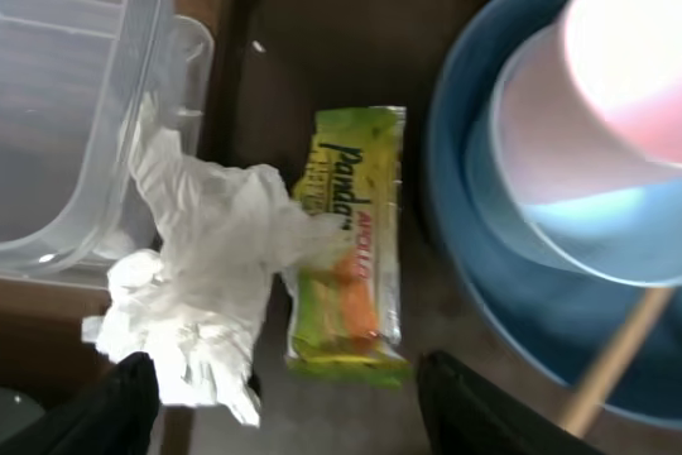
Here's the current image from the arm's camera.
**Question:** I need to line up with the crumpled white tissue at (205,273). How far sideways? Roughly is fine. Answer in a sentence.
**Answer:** For the fingers to line up with the crumpled white tissue at (205,273), the hand should shift 3 centimetres left.

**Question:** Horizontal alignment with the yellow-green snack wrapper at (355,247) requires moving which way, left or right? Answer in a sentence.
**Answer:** To reach the yellow-green snack wrapper at (355,247), the hand has to go right.

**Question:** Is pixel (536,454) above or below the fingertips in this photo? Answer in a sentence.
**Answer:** Pixel (536,454) appears below the fingertips in the photo.

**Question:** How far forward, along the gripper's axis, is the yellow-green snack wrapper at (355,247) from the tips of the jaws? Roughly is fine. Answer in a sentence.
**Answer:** Depth-wise, along the approach, the yellow-green snack wrapper at (355,247) lies in front of the fingers by 10 centimetres.

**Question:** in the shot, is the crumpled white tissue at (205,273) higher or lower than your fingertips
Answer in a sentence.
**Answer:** In the shot, the crumpled white tissue at (205,273) appears higher than the fingertips.

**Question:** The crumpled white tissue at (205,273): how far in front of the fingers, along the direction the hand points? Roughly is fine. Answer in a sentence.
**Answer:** The approach-axis offset between the TCP and the crumpled white tissue at (205,273) is 7 centimetres.

